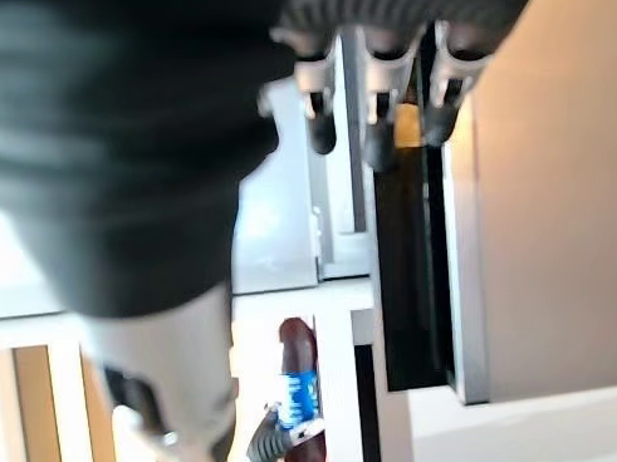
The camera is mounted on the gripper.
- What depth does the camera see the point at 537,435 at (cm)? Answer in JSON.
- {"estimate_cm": 53.4}
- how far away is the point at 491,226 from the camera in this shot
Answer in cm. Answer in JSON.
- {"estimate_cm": 18.0}
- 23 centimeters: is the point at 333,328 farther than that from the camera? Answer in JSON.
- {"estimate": true}
